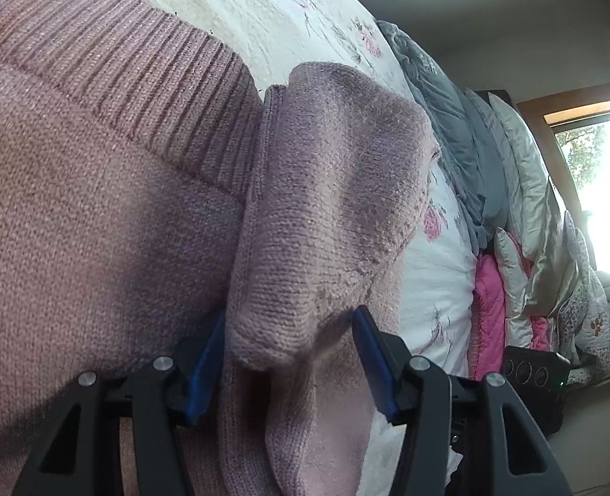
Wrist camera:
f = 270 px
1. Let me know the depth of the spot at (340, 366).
It's roughly 118 mm from the lens.
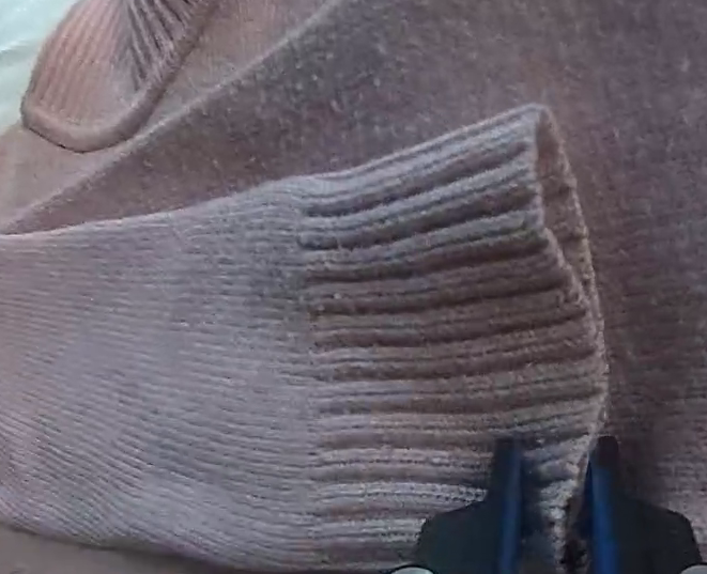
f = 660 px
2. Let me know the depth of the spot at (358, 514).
It's roughly 127 mm from the lens.
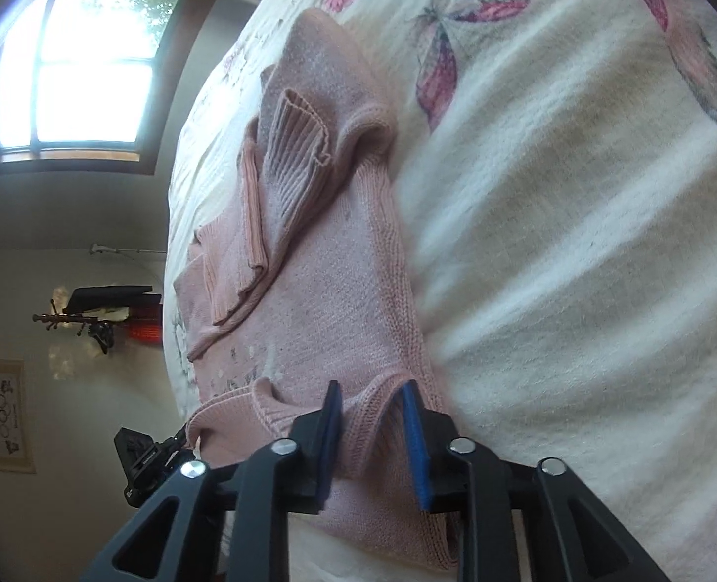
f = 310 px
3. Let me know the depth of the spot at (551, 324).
It's roughly 82 mm from the lens.
